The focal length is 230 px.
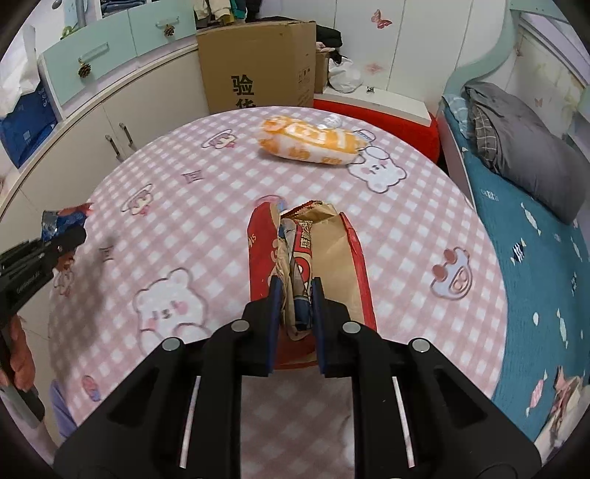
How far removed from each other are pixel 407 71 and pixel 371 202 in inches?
54.78

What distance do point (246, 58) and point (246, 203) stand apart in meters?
0.814

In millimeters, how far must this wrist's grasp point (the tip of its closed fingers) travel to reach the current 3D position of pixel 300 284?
20

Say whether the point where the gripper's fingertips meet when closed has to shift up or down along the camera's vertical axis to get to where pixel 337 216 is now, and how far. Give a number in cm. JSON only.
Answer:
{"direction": "up", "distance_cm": 4.4}

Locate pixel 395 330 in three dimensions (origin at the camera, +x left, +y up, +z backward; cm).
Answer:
(-8.0, -8.2, -15.7)

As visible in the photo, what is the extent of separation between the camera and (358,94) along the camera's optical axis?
3.671 ft

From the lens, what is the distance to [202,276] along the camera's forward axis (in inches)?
7.27

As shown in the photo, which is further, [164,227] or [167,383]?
[164,227]

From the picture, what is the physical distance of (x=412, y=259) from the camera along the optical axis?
0.194m

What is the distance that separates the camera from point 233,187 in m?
0.245

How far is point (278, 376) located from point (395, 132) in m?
1.301

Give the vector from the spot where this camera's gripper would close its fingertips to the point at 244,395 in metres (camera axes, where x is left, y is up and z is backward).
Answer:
(0.039, -0.085, 0.000)

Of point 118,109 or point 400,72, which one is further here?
point 400,72

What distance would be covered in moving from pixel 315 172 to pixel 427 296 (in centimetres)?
17.9

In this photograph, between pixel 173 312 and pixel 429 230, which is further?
pixel 429 230

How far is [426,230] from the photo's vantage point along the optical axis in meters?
0.212

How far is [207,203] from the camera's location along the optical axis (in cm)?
23.3

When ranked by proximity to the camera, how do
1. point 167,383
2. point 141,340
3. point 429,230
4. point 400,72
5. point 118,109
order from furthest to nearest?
point 400,72 → point 118,109 → point 429,230 → point 141,340 → point 167,383

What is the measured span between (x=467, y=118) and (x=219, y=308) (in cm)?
138.6

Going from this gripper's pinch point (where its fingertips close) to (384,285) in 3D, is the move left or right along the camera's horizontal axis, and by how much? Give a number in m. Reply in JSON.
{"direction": "right", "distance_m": 0.074}

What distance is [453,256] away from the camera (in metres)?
0.193

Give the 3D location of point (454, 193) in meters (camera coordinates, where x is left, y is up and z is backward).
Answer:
(-0.206, 0.045, -0.243)

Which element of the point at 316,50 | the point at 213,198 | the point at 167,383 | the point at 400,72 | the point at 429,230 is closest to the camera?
the point at 167,383

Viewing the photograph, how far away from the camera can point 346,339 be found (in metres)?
0.069

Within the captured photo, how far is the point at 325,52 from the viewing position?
939 mm

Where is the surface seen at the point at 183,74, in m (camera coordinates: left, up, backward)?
(0.482, 0.656, -0.720)

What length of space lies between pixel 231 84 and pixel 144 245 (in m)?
0.902
